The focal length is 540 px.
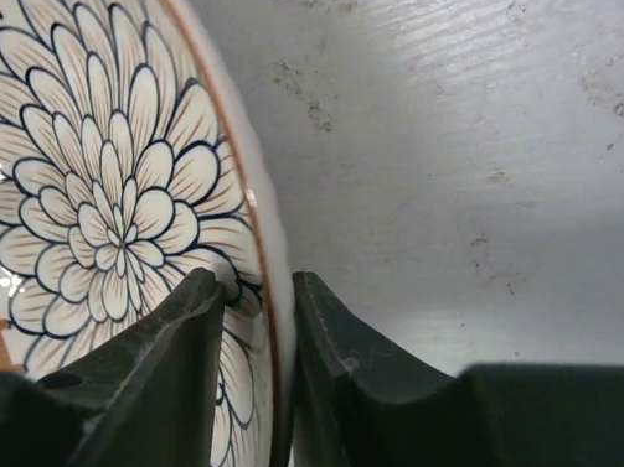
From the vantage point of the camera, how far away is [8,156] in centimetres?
21.1

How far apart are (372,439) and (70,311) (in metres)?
0.197

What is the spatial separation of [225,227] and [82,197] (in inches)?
3.19

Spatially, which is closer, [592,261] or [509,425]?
[509,425]

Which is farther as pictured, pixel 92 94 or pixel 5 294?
pixel 5 294

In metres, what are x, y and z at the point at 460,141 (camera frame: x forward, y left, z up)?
(0.165, -0.044, 0.028)

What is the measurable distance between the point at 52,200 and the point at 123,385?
6.46 inches

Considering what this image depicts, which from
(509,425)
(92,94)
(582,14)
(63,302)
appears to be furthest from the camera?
(63,302)

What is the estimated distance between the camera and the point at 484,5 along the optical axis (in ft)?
0.503

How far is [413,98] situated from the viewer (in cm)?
16.7

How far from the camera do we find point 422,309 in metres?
0.184

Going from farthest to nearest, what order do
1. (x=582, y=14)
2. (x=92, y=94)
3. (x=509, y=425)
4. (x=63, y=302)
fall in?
(x=63, y=302), (x=92, y=94), (x=582, y=14), (x=509, y=425)

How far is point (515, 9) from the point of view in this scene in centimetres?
15.1

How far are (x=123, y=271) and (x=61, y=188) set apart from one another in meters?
0.045

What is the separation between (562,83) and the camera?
0.496ft

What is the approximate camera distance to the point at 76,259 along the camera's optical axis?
0.688 feet

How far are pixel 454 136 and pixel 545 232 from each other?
38 mm

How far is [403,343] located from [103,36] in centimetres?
14.2

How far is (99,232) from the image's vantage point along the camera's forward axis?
0.195m

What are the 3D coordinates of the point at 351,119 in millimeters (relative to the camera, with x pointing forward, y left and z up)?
(176, -13, 37)

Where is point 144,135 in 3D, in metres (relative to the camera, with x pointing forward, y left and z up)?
(0.165, 0.053, 0.031)

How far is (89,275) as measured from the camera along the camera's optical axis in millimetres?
206

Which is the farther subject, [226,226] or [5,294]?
[5,294]
